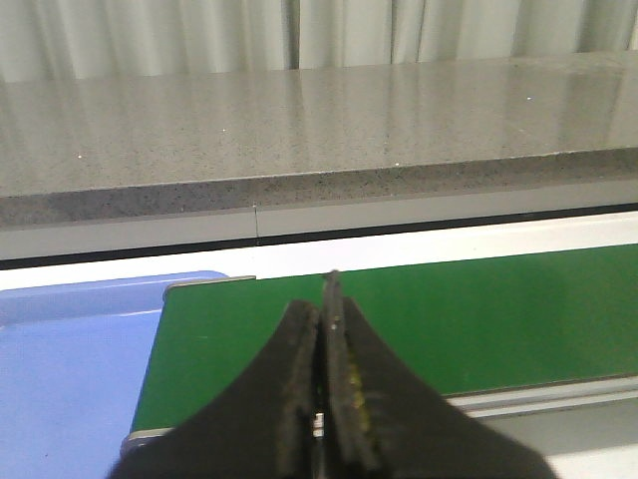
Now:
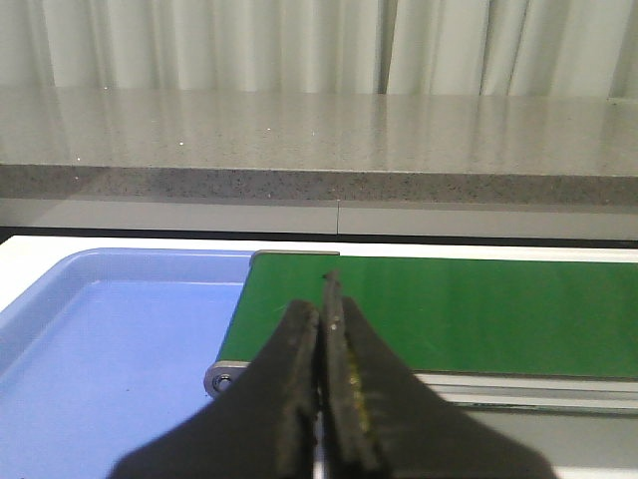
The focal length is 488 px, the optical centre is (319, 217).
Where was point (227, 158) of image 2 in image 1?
[132, 171]
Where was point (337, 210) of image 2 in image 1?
[254, 213]
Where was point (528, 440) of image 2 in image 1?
hidden
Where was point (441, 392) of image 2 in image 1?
hidden
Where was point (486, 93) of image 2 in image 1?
[397, 61]
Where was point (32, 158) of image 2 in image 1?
out of view
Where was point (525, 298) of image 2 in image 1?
[433, 308]
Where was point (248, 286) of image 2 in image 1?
[162, 329]
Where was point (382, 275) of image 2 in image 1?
[298, 298]
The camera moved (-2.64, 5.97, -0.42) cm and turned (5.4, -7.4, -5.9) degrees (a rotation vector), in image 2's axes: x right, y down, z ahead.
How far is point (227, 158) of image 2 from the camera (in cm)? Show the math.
In image 1: (132, 171)
Lens distortion: small
Without the rotation = (132, 171) rotated by (-5.4, 7.4, 5.9) degrees = (205, 203)
Shift in y = 203 - 158 = 45 px
Pixels from centre = 203 - 217 = -14 px
Depth = (focal length · move down - pixels from centre · move ahead) / shift = (488 · 5.97 - (-14) · (-0.42)) / 45 = (2913.36 - 5.88) / 45 = 2907.48 / 45 = 64.6 cm
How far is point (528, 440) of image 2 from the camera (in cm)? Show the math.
In image 1: hidden, so can't triangulate
Depth ≈ 33.1 cm
